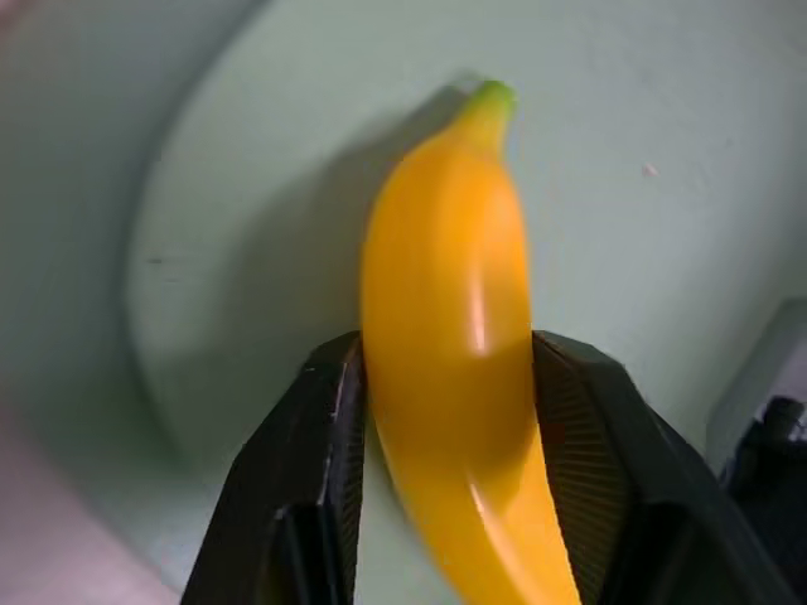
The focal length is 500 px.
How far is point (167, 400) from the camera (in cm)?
9.3
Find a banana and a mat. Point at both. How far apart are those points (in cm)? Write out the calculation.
Banana: pixel (460, 329), depth ≈ 8.9 cm
Mat: pixel (656, 163), depth ≈ 15.9 cm
Offset in the image plane ≈ 8.7 cm
Depth offset = 15.9 - 8.9 = 7.0 cm
Total distance = √(offset in the image plane² + depth offset²) = √(8.7² + 7.0²) = 11.2 cm
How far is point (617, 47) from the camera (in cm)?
14.7
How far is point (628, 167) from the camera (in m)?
0.152
